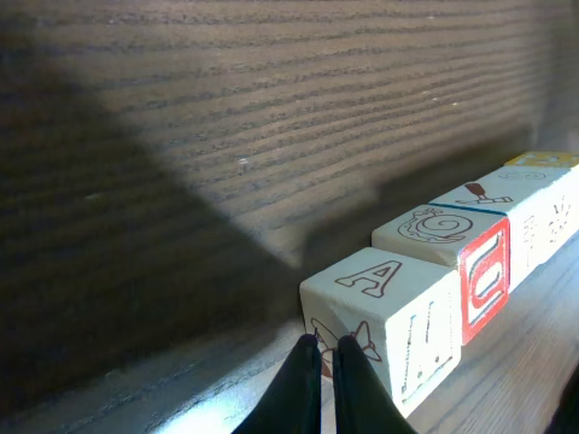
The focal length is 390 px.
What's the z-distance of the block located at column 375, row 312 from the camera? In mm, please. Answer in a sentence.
The camera is 85 mm from the block located at column 375, row 312.
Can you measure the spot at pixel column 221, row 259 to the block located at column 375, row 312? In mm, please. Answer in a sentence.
It's about 37 mm.
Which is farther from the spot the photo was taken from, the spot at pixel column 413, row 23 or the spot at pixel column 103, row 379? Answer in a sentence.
I'd go with the spot at pixel column 413, row 23.
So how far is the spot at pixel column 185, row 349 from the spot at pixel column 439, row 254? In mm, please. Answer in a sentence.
I get 67 mm.
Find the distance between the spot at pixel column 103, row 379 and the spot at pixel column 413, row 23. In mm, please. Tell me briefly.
Estimated: 127 mm.
